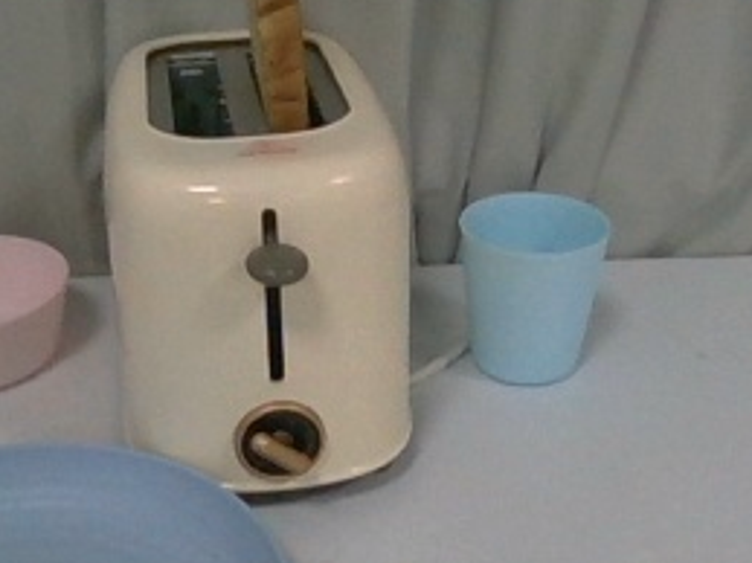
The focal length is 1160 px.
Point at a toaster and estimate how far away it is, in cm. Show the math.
Pixel: (262, 253)
Edges: (112, 269), (410, 253)
Apparent size = sqrt((410 - 112)**2 + (269 - 253)**2) = 298 px
Physical size ~ 12.7 cm
Distance = focal length * physical size / apparent size = 1160 * 12.7 / 298 = 49.4 cm
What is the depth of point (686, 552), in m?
0.500
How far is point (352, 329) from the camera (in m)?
0.489
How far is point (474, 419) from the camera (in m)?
0.591
